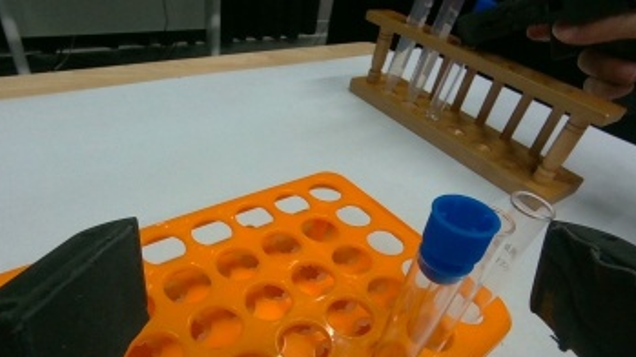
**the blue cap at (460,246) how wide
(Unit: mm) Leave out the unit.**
15

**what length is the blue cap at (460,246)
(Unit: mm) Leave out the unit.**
22

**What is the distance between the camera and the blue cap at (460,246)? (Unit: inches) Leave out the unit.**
4

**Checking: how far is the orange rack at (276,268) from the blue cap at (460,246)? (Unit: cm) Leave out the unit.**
9

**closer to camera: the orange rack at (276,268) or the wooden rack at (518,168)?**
orange rack

